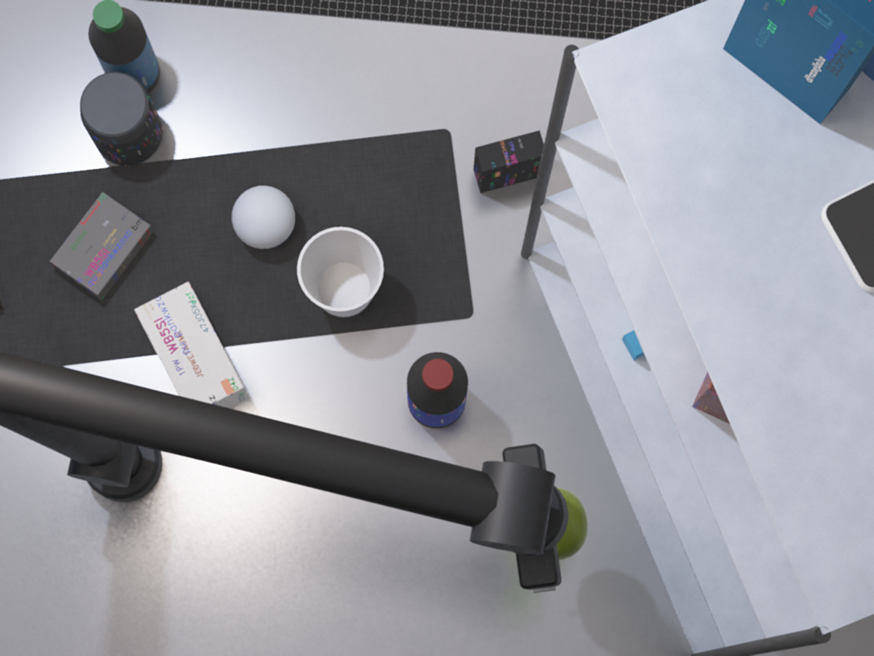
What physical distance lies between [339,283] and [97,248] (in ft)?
0.847

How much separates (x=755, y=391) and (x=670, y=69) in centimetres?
24.9

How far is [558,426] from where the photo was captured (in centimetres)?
201.7

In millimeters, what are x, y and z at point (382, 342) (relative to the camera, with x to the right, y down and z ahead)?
(-59, 15, 2033)

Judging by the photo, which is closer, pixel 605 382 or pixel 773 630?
pixel 773 630

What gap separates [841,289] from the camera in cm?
139.1

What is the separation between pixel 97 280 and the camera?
201.4 cm

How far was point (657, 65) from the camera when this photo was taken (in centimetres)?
142.4

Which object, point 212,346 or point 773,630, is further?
point 212,346

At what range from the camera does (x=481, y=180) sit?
2021 mm

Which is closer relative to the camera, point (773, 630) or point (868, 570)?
point (868, 570)

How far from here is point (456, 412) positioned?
6.409 ft

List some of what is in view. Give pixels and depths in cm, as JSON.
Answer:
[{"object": "cup", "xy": [340, 270], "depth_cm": 204.2}]

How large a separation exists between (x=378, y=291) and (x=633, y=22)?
0.881m

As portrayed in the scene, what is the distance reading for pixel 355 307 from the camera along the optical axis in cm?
194.3

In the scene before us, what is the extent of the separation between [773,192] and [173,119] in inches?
34.24

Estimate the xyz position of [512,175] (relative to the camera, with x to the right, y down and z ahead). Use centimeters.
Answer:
(8.0, -16.2, 202.9)

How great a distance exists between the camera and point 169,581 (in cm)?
198.1
